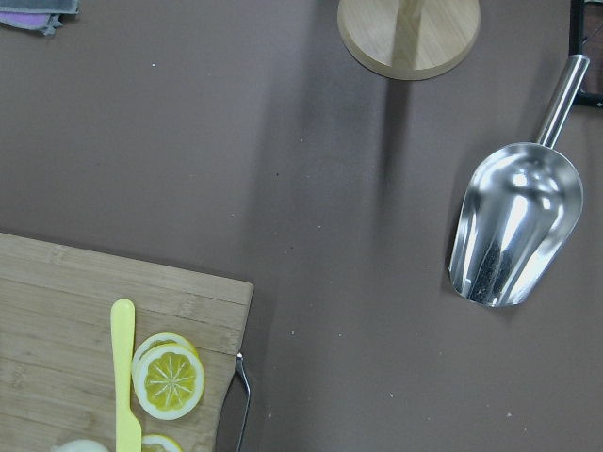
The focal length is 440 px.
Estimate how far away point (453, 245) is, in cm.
41.5
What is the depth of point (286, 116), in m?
0.450
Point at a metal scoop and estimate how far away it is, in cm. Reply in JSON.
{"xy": [522, 202], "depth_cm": 39.2}
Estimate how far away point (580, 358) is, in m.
0.388
